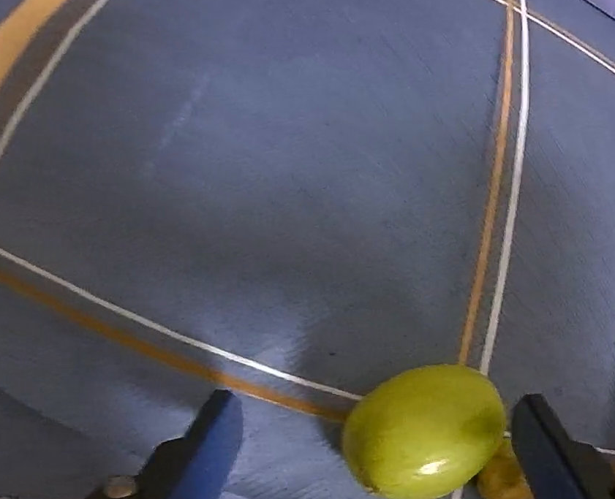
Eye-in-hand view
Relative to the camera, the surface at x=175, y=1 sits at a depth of 17.4 centimeters.
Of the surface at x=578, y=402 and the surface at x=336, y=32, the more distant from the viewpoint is the surface at x=336, y=32.
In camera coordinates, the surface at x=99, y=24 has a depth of 16.5 centimeters.
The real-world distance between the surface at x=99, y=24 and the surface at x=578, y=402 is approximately 25.9 centimeters.
